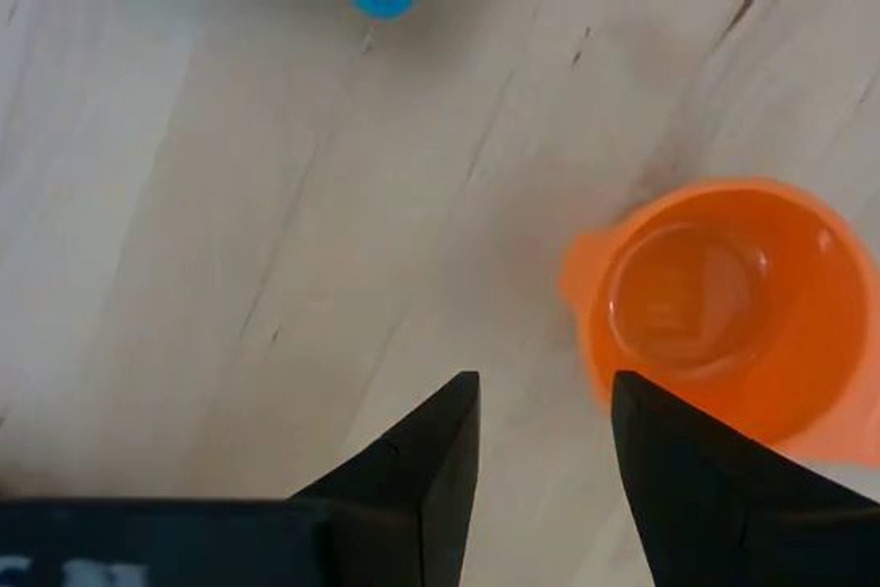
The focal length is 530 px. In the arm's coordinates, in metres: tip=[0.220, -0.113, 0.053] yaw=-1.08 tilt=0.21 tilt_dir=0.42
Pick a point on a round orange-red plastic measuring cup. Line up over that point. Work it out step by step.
Round orange-red plastic measuring cup: at (734, 310)
Spot straight below the gripper: (524, 331)
Gap right in the picture ≈ 0.062 m
Gap up in the picture ≈ 0.009 m
Picture right, in the arm's axes = (cos(yaw), sin(yaw)) = (cos(-1.08), sin(-1.08)) = (0.471, -0.882)
Picture up, in the arm's axes = (-sin(yaw), cos(yaw)) = (0.882, 0.471)
Move = gap right × picture right + gap up × picture up = 0.062 × (0.471, -0.882) + 0.009 × (0.882, 0.471) = (0.037, -0.050) m
New position = tip + move = (0.220, -0.113) + (0.037, -0.050) = (0.257, -0.163) m
Length of the move = √(0.037² + (-0.050)²) = 0.062 m
Lined up before moving (within 0.02 m)? 0.062 ≥ 0.02, so no
